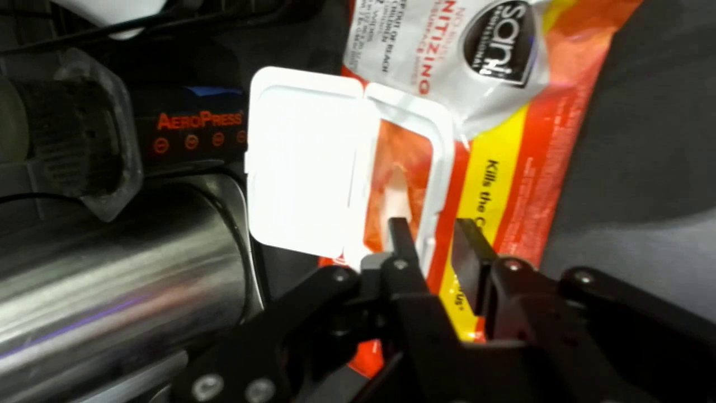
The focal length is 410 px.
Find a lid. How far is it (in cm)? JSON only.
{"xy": [314, 113], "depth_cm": 21.6}
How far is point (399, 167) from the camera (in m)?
0.209
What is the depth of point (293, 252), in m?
0.351
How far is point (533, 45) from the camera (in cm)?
16.9
